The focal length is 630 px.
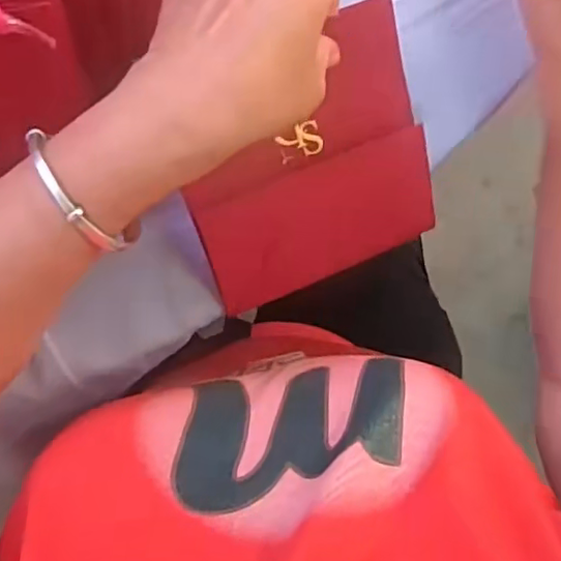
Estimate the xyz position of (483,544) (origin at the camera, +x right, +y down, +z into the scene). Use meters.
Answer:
(0.078, 0.102, 0.245)

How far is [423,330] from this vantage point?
0.639m

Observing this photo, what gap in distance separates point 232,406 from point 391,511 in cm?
10.2

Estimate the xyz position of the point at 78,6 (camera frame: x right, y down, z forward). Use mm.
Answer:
(-96, -130, 298)

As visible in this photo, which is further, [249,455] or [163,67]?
[249,455]

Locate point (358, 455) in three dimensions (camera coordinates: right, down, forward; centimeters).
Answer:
(3.4, 7.6, 27.6)

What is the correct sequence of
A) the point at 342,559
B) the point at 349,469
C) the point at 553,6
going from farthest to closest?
the point at 553,6 → the point at 349,469 → the point at 342,559

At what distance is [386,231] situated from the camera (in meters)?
0.376

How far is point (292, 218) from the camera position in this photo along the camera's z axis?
35.7cm

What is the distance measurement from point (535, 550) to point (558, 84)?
0.787 ft

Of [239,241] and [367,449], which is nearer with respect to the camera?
[367,449]

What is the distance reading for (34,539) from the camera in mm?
255

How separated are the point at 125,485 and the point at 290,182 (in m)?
0.177

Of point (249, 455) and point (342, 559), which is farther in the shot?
point (249, 455)

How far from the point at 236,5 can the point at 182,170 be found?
0.223 feet

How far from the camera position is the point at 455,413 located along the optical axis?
12.08 inches

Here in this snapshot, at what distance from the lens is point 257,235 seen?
35.2 centimetres

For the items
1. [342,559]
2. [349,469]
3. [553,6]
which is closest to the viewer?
[342,559]

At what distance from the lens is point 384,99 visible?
35.1cm

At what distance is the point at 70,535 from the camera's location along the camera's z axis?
0.256 m

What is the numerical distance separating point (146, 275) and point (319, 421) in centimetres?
13.3

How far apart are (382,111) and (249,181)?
85mm

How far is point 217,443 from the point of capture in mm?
302
